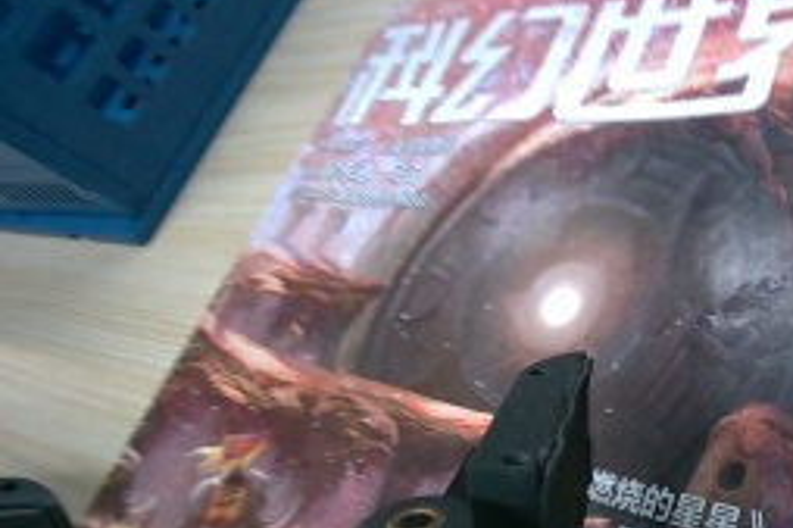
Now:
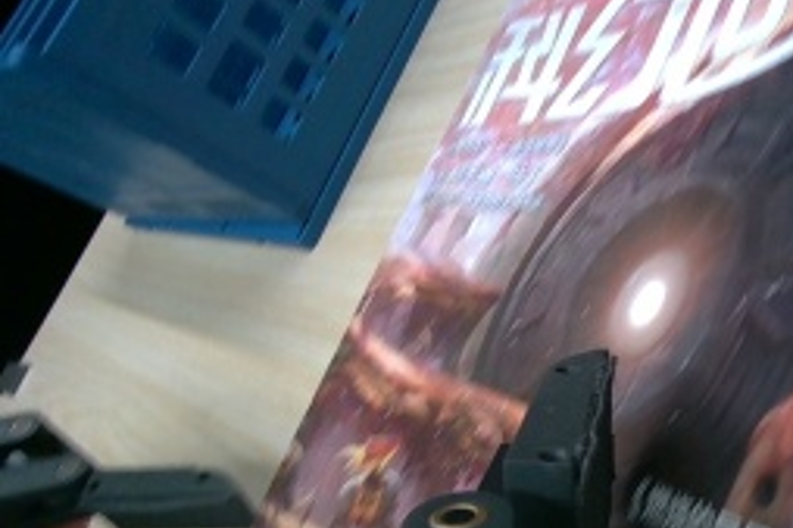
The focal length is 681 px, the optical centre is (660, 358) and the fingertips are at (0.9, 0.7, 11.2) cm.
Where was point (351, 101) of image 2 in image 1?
[200, 91]
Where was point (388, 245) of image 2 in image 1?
[248, 239]
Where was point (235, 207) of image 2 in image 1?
[48, 194]
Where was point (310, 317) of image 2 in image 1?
[143, 316]
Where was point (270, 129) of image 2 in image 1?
[97, 110]
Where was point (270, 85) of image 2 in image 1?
[103, 62]
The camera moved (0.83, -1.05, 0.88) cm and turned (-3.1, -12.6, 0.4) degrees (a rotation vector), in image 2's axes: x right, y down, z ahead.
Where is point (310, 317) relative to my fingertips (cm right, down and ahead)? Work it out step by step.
In image 1: (143, 316)
Lens distortion: small
With the camera's turn undone = (143, 316) rotated by (3.1, 12.6, -0.4) degrees = (346, 289)
Shift in x = 346 - 310 = 36 px
Pixels from centre = 346 - 660 = -314 px
Depth = (focal length * move right - pixels from centre * move ahead) / shift = (681 * 0.83 - (-314) * 0.88) / 36 = (565.23 - (-276.32)) / 36 = 841.55 / 36 = 23.4 cm
Right of the camera = (x - centre x) * depth / focal length = (310 - 660) * 23.4 / 681 = -12.0 cm
Down from the camera = (y - centre y) * depth / focal length = (317 - 358) * 23.4 / 681 = -1.4 cm
From the fingertips = (right, down, depth) - fingertips = (-12.0, -1.4, 23.4) - (0.9, 0.7, 11.2) = (-12.9, -2.1, 12.2) cm
Would the fingertips close on that exact spot? no
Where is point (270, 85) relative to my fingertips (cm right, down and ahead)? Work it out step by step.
In image 1: (103, 62)
Lens distortion: small
With the camera's turn undone = (103, 62) rotated by (3.1, 12.6, -0.4) degrees = (307, 64)
Shift in x = 307 - 270 = 37 px
Pixels from centre = 307 - 660 = -353 px
Depth = (focal length * move right - pixels from centre * move ahead) / shift = (681 * 0.83 - (-353) * 0.88) / 37 = (565.23 - (-310.64)) / 37 = 875.87 / 37 = 23.7 cm
Right of the camera ~ -13.7 cm
Down from the camera ~ -9.6 cm
From the fingertips = (right, down, depth) - fingertips = (-13.7, -9.6, 23.7) - (0.9, 0.7, 11.2) = (-14.6, -10.3, 12.5) cm
Would the fingertips close on that exact spot? no
